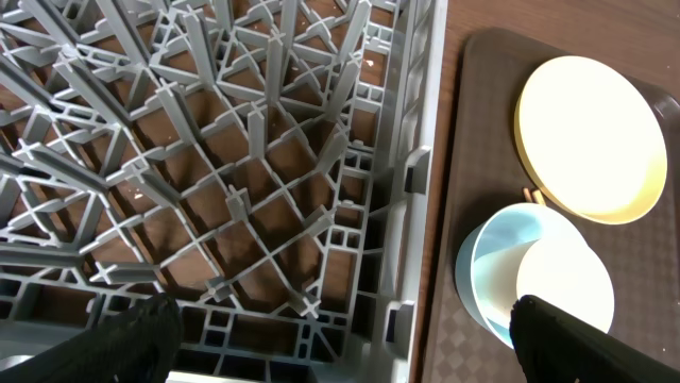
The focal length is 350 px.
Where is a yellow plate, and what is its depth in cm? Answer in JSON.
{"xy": [589, 138], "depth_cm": 37.6}
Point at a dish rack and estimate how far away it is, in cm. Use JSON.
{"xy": [112, 63], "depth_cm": 27.7}
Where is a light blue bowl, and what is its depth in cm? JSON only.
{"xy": [525, 222], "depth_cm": 30.3}
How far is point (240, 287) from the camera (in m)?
0.266
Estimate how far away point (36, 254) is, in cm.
22.4
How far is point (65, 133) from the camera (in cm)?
25.8
